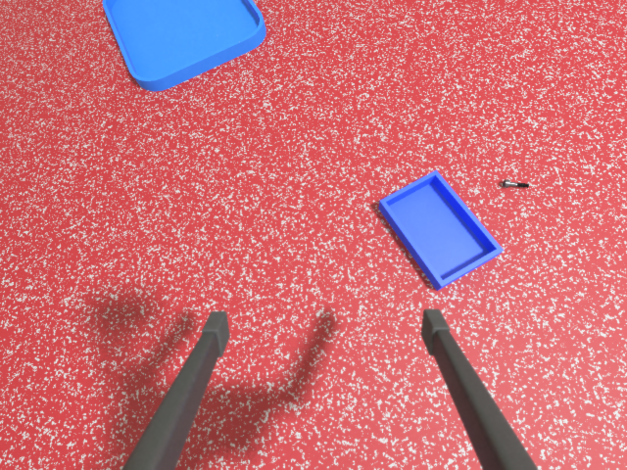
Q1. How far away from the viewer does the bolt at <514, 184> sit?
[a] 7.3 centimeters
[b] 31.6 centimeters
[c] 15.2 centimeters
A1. [b] 31.6 centimeters

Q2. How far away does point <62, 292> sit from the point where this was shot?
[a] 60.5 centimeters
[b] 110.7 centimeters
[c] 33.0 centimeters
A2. [c] 33.0 centimeters

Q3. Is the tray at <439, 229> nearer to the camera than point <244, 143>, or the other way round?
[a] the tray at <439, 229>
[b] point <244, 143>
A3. [a] the tray at <439, 229>

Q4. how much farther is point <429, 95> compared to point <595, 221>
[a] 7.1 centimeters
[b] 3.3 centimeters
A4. [a] 7.1 centimeters

